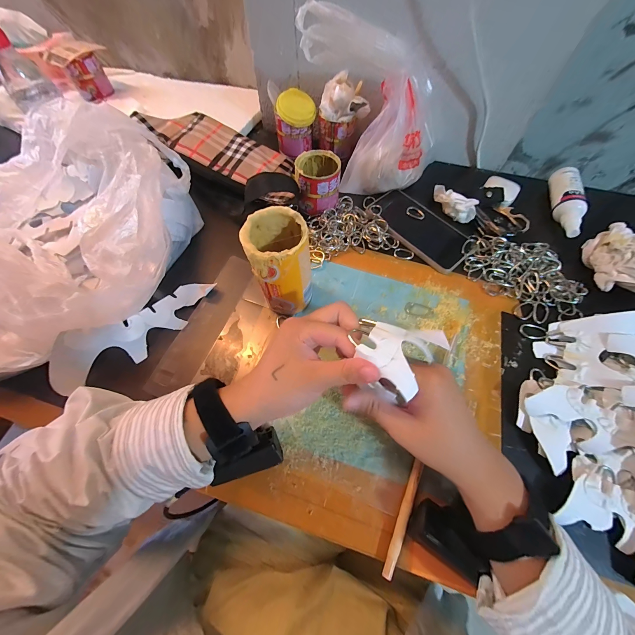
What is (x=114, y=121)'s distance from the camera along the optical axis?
0.386 metres

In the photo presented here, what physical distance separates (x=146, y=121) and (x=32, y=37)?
0.521 meters

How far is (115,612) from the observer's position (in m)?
0.206

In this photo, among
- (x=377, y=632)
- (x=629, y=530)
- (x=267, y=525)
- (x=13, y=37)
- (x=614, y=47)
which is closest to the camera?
(x=629, y=530)

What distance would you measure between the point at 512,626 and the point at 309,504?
0.163 metres

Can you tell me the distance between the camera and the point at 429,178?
20.75 inches

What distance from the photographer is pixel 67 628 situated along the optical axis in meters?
0.181

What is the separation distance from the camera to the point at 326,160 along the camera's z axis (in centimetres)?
42.1

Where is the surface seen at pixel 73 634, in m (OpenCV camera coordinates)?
(-0.160, 0.208, 0.179)

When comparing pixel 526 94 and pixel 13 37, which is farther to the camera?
pixel 13 37

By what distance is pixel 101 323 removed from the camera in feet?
1.013

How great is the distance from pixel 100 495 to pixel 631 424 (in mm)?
494

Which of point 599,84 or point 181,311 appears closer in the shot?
point 181,311

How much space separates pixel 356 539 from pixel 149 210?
43.1 cm

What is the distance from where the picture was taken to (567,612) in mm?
182

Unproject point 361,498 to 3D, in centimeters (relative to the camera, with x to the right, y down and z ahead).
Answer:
(4.4, 18.0, 27.1)

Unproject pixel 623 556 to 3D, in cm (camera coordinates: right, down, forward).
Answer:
(28.0, 21.9, 24.9)

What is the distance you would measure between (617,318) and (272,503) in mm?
439

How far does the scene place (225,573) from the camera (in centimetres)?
32.8

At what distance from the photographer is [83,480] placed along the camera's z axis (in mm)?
214

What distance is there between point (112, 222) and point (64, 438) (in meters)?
0.244

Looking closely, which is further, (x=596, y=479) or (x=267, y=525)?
(x=267, y=525)

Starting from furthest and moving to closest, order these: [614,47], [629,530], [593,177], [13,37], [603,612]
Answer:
[13,37]
[593,177]
[614,47]
[629,530]
[603,612]
